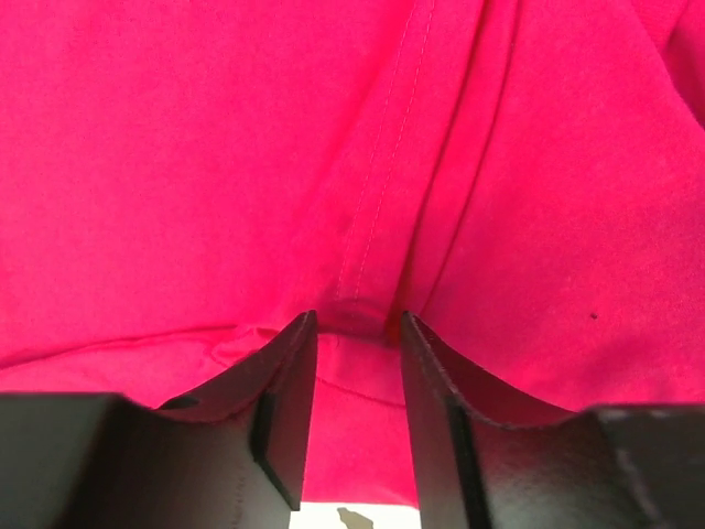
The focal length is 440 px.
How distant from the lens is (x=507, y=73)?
0.412ft

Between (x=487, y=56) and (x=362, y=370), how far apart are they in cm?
11.6

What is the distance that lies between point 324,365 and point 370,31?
0.393 feet

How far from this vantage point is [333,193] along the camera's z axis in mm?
153

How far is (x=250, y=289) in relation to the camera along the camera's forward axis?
179mm

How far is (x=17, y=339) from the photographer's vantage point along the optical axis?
22.7 cm

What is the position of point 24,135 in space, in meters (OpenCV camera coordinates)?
(-0.143, -0.058, 0.181)

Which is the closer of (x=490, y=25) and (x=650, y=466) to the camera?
(x=650, y=466)

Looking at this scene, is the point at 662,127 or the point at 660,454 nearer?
the point at 660,454

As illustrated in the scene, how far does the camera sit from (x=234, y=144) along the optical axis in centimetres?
15.9

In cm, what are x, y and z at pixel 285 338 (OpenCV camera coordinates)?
(-2.0, 1.8, 11.7)

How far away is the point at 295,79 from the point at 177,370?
14.0 centimetres

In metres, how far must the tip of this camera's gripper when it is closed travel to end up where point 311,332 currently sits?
0.02

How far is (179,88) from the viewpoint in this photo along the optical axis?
15.7 centimetres

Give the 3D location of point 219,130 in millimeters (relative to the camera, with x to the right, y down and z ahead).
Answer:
(-52, -52, 159)

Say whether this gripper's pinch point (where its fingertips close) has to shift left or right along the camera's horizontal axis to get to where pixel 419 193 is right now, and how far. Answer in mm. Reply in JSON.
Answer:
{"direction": "right", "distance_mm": 21}

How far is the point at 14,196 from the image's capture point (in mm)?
194

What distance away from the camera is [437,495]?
8.1cm

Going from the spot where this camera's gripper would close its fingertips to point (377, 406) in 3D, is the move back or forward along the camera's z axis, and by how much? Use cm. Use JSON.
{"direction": "forward", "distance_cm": 2.8}

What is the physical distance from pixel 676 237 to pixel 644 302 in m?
0.02

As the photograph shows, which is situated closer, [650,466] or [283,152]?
[650,466]

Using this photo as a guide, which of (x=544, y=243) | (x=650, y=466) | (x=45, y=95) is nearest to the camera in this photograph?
(x=650, y=466)

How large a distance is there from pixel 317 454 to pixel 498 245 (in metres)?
0.12

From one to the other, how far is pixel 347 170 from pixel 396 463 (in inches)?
4.94

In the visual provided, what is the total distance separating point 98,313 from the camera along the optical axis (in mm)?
205

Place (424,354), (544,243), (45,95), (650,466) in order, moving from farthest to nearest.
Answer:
(45,95) → (544,243) → (424,354) → (650,466)

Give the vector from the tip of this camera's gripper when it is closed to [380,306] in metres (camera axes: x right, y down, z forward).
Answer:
(0.008, -0.005, 0.008)
